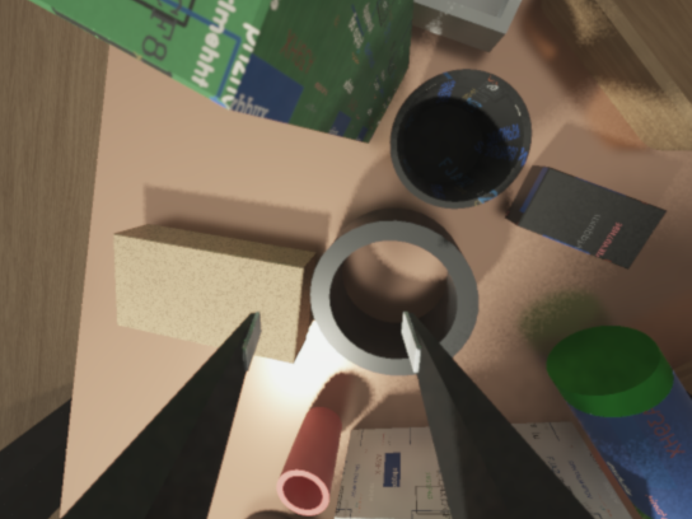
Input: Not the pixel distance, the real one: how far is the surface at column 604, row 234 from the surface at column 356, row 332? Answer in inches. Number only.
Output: 6.2
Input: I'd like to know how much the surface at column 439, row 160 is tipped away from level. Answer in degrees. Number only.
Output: 0
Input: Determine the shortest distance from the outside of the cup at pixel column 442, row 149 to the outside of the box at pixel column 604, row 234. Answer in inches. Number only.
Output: 1.1
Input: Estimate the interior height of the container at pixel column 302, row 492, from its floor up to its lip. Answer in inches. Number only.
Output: 2.1
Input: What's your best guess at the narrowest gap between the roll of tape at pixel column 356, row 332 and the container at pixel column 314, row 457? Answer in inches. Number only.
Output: 3.1
